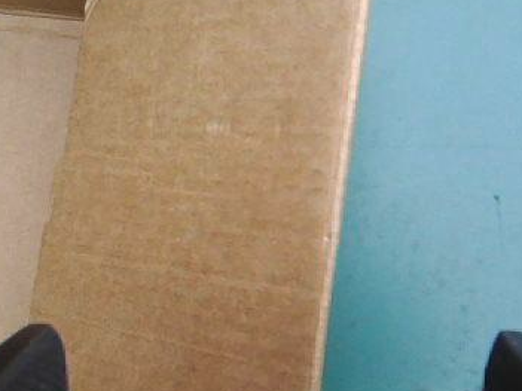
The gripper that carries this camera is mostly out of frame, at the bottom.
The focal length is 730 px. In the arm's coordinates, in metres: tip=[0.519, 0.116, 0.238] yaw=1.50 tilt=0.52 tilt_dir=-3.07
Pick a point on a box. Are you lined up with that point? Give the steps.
Box: pixel (104, 155)
Where the gripper would land: (282, 365)
Error right in the image ≈ -0.049 m
Error up in the image ≈ 0.050 m
Image right, in the arm's axes = (cos(yaw), sin(yaw)) = (cos(1.50), sin(1.50)) = (0.071, 0.997)
Image up, in the arm's axes = (-sin(yaw), cos(yaw)) = (-0.997, 0.071)
Move = error right × image right + error up × image up = -0.049 × (0.071, 0.997) + 0.050 × (-0.997, 0.071) = (-0.053, -0.045) m
Goal = tip + move = (0.519, 0.116) + (-0.053, -0.045) = (0.466, 0.071) m
Length of the move = √((-0.053)² + (-0.045)²) = 0.070 m
Lined up (within 0.02 m)? 0.070 ≥ 0.02, so no
